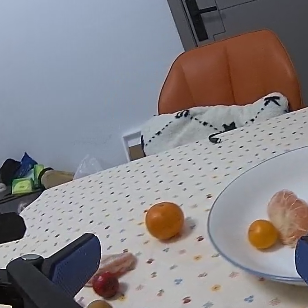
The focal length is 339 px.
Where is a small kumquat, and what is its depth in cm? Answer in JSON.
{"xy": [262, 234], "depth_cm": 27.0}
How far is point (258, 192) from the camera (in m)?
0.340
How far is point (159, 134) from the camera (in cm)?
101.8
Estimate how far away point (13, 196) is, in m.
1.826
